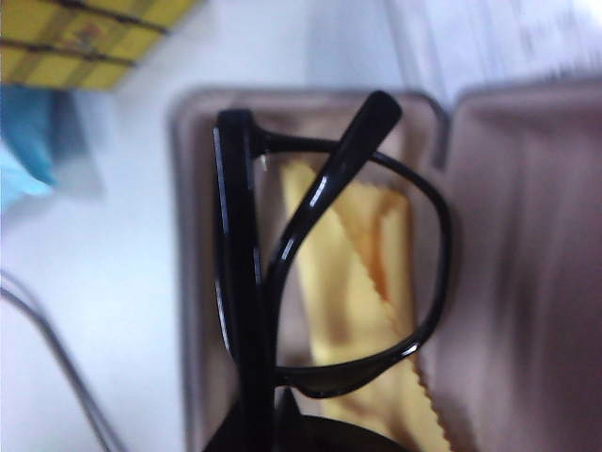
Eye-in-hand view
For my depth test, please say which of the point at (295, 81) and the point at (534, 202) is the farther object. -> The point at (295, 81).
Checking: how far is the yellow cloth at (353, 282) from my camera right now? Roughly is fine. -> Roughly 4 inches.
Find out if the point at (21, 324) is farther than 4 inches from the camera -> Yes.
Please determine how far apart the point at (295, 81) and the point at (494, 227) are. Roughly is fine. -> Roughly 3 inches.
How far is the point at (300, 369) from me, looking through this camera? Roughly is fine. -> Roughly 4 inches.
